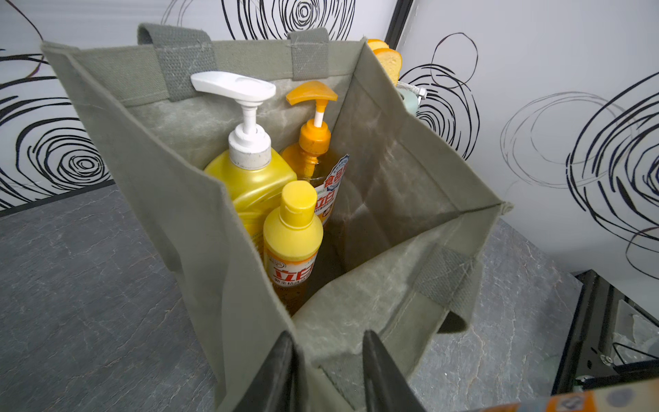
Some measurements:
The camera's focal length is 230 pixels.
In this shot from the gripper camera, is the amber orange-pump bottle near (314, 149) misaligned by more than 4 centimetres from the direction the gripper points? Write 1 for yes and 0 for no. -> 0
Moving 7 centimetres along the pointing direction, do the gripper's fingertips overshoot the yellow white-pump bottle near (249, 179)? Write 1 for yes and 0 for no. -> 0
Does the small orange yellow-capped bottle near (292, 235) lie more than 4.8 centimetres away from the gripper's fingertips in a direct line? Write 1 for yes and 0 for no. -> 1
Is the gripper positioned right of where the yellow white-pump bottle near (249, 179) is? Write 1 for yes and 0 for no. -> 1
